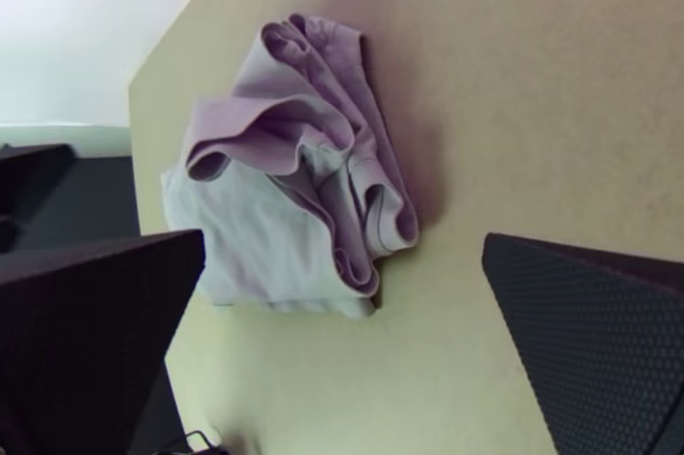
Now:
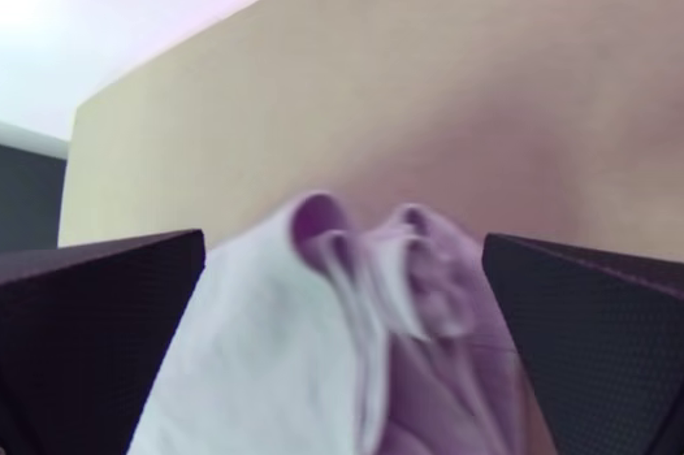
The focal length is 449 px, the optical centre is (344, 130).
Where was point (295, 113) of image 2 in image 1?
[261, 4]
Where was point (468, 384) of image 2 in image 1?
[344, 85]
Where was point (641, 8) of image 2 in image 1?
out of view
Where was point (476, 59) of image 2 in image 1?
out of view
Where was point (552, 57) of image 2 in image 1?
out of view
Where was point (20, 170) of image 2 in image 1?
[92, 175]
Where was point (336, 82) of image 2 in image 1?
out of view
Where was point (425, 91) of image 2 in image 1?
out of view
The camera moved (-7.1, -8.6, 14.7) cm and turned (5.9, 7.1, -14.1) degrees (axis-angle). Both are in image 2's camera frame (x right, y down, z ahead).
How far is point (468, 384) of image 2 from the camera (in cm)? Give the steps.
Match in image 1: (344, 85)
Lens distortion: too large to triangulate
Estimated depth: about 12.6 cm
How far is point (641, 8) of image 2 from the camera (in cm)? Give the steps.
Match in image 1: out of view, so can't triangulate
Estimated depth: about 13.0 cm
